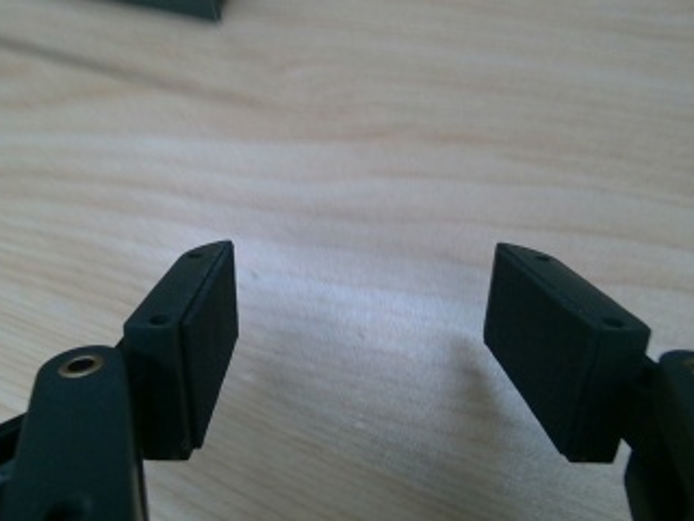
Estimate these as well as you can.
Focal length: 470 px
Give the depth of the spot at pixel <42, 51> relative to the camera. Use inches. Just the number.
7.0
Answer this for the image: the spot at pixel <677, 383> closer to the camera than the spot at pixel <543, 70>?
Yes
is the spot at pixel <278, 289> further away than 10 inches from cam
No
